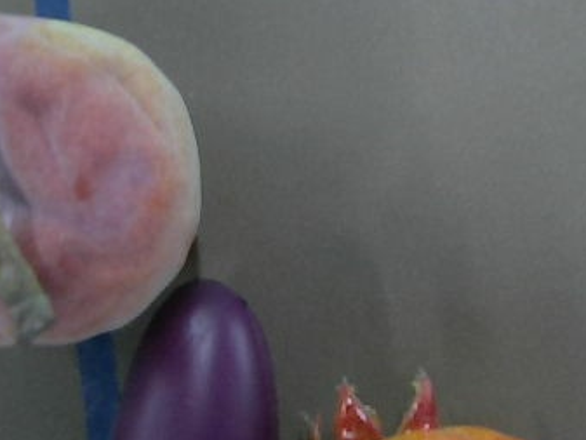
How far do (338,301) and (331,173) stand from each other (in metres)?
0.035

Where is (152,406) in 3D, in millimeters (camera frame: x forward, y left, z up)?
(184, 31, -41)

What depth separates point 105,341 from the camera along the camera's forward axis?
0.738ft

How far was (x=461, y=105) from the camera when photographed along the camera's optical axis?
21.9 cm

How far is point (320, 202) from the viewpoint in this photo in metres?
0.221

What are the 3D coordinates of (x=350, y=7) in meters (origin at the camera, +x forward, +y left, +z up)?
(0.225, -0.016, 0.061)

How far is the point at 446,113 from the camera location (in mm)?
220

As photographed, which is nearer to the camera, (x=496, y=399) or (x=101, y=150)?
(x=101, y=150)

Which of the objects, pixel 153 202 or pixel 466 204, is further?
pixel 466 204

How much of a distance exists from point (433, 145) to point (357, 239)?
1.32 inches

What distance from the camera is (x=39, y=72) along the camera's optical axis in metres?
0.167

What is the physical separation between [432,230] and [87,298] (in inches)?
3.65

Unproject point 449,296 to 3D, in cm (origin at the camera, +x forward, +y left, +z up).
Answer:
(21.5, -4.2, -2.1)

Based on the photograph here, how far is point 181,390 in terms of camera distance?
0.182m

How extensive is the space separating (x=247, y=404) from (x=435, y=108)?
9.5 centimetres

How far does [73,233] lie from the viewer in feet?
0.553

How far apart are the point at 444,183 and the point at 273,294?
0.056m

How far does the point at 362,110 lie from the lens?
222mm

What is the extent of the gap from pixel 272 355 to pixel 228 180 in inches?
1.95

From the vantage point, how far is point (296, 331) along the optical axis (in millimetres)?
218

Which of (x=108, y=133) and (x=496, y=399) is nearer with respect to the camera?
(x=108, y=133)
